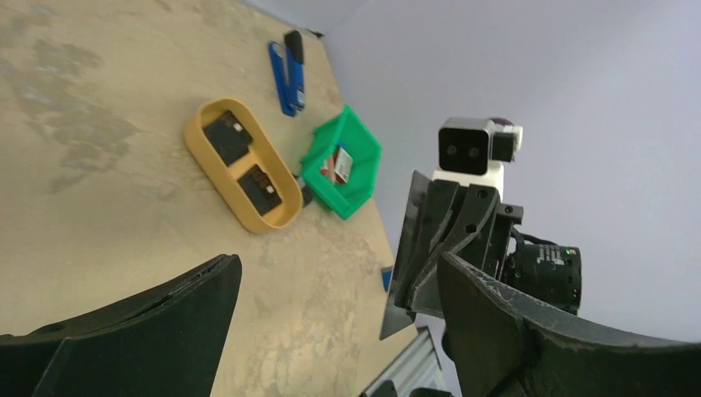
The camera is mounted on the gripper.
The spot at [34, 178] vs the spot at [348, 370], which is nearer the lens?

the spot at [34, 178]

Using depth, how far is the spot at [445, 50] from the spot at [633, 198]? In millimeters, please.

428 mm

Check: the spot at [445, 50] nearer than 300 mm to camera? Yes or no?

no

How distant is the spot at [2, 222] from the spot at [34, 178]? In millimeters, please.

45 mm

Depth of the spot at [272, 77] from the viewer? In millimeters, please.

639 mm

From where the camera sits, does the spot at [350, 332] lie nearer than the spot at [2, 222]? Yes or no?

no

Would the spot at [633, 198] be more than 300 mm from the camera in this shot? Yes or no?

yes

